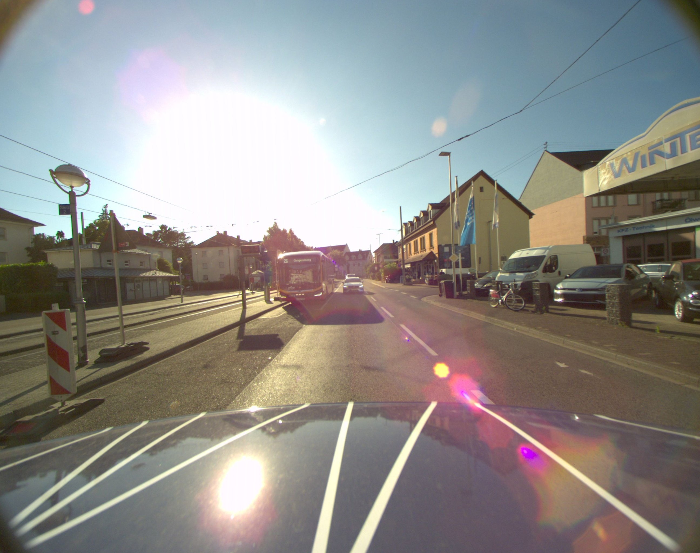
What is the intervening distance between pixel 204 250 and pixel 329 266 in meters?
51.3

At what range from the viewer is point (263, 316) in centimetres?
1145

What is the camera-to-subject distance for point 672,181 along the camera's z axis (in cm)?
696

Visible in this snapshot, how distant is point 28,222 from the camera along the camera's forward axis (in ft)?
101

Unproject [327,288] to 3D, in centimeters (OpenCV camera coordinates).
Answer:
(-167, 64, 1719)

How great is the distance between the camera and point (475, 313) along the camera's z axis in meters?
9.57

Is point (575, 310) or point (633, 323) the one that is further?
point (575, 310)

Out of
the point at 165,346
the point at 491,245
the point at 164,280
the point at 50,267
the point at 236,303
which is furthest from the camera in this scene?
the point at 164,280

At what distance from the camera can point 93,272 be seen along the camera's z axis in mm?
23184

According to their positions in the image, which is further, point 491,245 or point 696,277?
point 491,245

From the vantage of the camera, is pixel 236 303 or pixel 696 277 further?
pixel 236 303

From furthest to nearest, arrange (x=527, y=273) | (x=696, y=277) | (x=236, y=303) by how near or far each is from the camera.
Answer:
(x=236, y=303), (x=527, y=273), (x=696, y=277)

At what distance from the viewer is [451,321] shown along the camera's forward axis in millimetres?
8758

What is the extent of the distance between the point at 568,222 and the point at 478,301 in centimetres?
2919

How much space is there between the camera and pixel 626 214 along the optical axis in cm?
2918

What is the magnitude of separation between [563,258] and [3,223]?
5400 centimetres

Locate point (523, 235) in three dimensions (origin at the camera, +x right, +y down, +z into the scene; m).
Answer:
(20.36, -5.14, 29.13)

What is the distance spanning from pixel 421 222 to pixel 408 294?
59.1 feet

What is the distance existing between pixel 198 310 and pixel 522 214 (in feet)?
112

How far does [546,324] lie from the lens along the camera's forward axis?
7188 mm

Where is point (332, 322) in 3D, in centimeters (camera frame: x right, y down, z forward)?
(-72, 161, 917)

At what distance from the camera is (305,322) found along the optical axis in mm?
9382

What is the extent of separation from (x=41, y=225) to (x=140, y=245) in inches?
992
